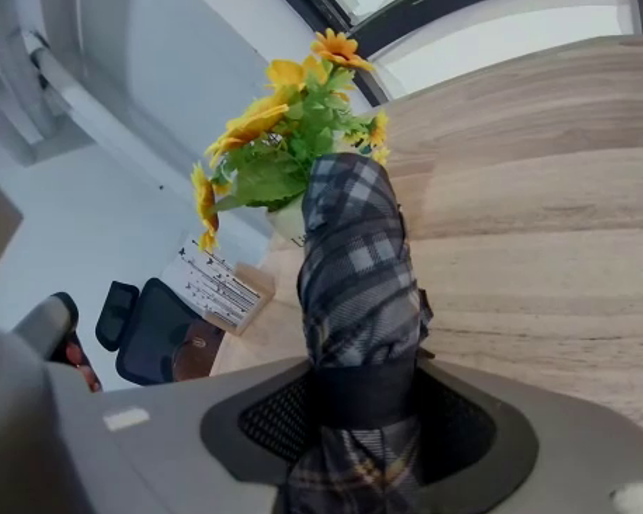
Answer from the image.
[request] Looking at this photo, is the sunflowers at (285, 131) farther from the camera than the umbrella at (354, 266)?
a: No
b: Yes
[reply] b
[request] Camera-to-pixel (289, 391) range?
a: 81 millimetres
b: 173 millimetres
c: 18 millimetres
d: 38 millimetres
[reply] a
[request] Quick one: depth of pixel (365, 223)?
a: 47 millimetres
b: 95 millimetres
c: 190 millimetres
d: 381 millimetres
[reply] b
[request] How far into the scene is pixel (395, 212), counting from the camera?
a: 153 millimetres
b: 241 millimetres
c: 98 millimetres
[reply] c
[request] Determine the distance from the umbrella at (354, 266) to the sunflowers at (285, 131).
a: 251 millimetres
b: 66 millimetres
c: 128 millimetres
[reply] c
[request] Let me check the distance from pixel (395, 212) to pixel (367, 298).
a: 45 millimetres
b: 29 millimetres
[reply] a
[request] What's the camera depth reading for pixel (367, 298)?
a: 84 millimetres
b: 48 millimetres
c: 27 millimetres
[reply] a
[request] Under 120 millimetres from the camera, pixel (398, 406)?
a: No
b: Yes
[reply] b
